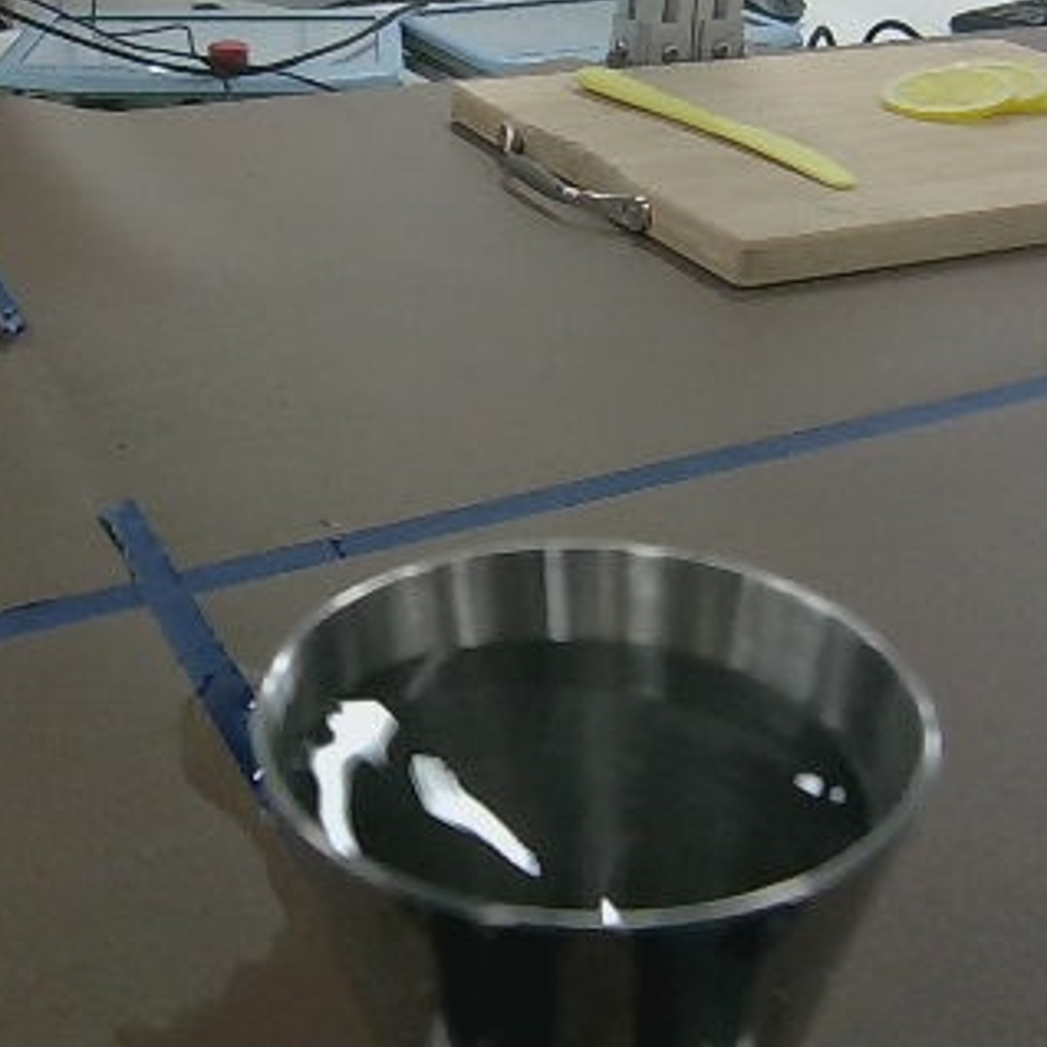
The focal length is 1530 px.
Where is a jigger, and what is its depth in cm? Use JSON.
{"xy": [558, 765], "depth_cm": 21.4}
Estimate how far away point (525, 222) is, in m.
0.583
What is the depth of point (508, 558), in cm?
22.5
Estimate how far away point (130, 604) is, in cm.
33.8
